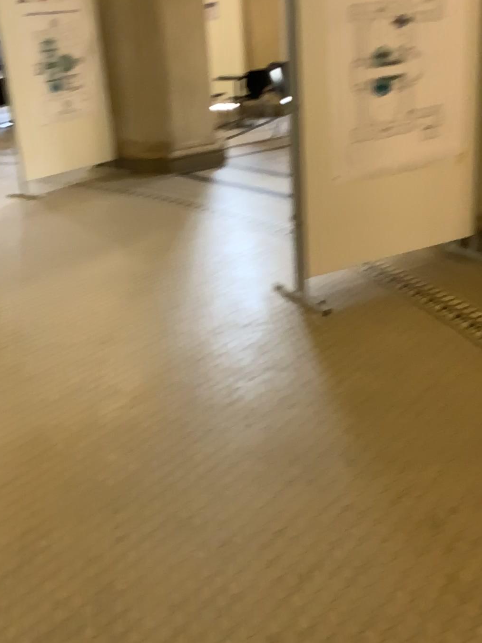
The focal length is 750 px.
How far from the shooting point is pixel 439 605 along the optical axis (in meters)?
2.04

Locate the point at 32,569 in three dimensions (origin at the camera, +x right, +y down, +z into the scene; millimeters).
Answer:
(-609, 722, 2266)

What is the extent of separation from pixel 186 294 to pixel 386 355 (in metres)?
1.36

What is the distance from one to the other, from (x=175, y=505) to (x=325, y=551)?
1.74ft

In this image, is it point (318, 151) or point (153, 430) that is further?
point (318, 151)

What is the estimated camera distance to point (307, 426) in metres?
2.92

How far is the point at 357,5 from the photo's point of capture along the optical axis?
3714mm

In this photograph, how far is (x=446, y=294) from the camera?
411 cm

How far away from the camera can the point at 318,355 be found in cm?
351

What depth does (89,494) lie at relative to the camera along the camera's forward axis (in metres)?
2.59

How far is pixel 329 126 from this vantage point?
3805mm

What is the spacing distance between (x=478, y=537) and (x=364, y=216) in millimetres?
2224

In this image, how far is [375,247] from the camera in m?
4.26

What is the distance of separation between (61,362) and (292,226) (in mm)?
1414

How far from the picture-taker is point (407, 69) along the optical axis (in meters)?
3.97

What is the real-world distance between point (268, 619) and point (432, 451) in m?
0.96

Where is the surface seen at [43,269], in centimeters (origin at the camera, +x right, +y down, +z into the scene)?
(-127, -34, 485)

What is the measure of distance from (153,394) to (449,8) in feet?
8.59

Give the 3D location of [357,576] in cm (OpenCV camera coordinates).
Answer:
(32, 71, 215)
